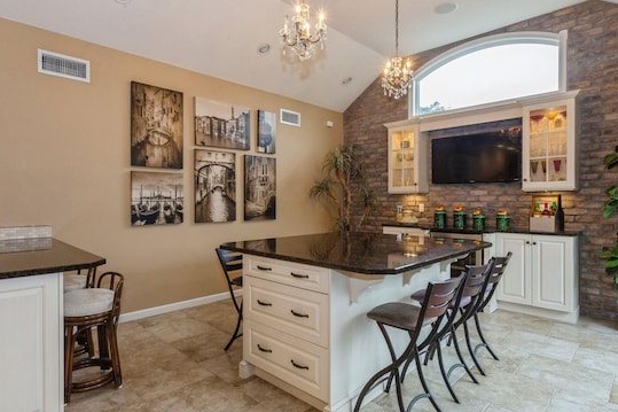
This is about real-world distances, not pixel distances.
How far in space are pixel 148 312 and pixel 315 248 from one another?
8.51 feet

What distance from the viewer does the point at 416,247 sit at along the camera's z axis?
271 cm

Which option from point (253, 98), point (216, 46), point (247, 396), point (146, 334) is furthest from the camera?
point (253, 98)

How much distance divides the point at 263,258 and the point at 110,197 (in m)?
2.26

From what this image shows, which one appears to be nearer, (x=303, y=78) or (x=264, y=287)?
(x=264, y=287)

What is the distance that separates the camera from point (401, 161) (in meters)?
5.75

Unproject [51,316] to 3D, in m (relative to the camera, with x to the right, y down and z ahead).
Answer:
(-1.38, 0.59, 1.85)

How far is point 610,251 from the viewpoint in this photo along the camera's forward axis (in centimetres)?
370

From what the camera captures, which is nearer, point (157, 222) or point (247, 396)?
point (247, 396)

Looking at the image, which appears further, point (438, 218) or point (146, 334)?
point (438, 218)

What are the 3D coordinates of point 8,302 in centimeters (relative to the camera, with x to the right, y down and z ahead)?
(-150, 48, 173)

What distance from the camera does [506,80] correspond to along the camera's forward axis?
4885 millimetres

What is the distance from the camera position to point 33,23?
127 inches

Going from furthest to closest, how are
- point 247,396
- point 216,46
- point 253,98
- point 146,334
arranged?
point 253,98 > point 216,46 > point 146,334 > point 247,396

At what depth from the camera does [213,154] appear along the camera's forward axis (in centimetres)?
464

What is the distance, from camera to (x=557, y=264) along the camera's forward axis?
13.2ft

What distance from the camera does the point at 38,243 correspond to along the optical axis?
113 inches

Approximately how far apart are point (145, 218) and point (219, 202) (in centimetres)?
101

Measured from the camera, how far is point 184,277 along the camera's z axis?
441cm

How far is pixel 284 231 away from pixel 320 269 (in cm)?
360

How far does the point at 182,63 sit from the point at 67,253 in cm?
283

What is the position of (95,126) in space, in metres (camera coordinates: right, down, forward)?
(-2.25, -0.84, 3.65)

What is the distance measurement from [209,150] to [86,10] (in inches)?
74.9
